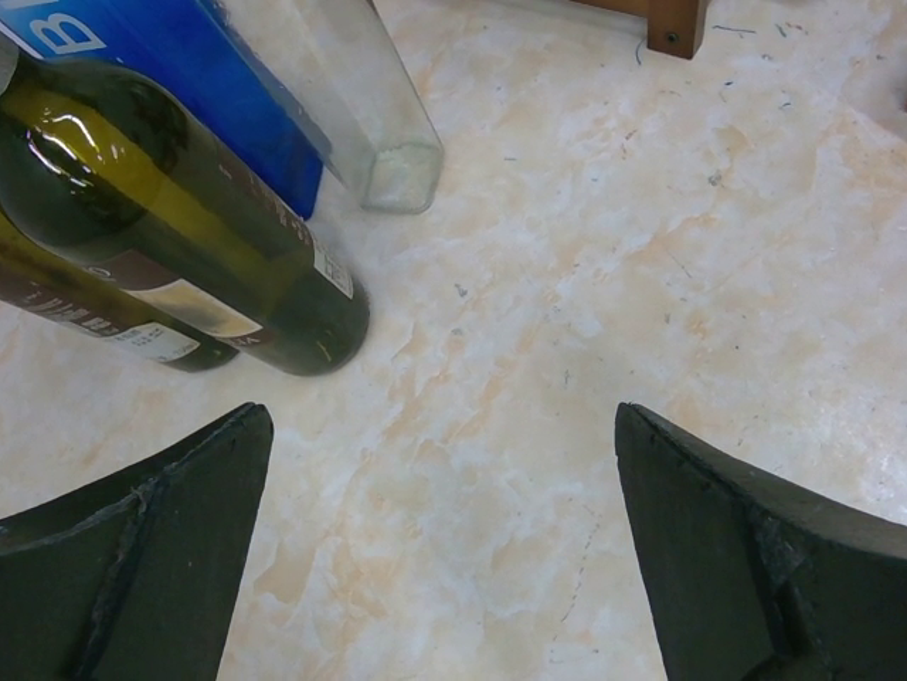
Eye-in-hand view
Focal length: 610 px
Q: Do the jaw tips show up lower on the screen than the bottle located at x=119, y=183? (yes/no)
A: Yes.
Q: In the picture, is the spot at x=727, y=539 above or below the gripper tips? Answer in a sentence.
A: The spot at x=727, y=539 appears below the gripper tips in the picture.
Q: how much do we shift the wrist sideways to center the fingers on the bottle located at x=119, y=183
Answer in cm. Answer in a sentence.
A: Relative to the jaws, the side-to-side position of the bottle located at x=119, y=183 is 10.8 cm left.
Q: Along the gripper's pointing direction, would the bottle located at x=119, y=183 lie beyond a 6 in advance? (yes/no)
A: No
